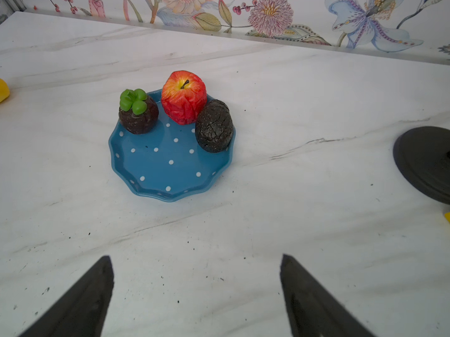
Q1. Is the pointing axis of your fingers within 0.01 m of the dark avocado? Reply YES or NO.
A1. NO

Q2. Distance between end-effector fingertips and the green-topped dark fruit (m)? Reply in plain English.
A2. My estimate: 0.253 m.

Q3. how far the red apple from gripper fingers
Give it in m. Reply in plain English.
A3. Around 0.242 m to the red apple.

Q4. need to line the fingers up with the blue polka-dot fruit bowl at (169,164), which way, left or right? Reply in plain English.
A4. Hmm, left.

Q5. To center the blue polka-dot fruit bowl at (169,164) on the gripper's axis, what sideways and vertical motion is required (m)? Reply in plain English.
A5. Shift 0.044 m to the left and 0.072 m down.

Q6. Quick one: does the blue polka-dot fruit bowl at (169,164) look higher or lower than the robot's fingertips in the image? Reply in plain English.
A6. In the image, the blue polka-dot fruit bowl at (169,164) appears higher than the robot's fingertips.

